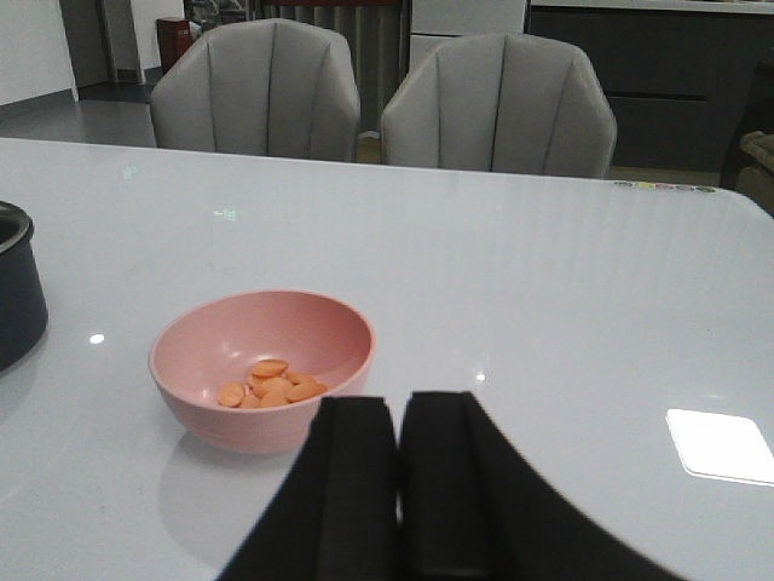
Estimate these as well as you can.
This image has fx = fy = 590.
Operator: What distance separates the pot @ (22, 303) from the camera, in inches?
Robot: 16.7 inches.
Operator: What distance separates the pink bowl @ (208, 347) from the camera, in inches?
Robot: 15.7 inches.
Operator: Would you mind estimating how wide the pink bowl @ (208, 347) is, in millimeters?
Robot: 123 millimeters.
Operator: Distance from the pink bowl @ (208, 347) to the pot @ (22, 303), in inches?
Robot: 5.7 inches.
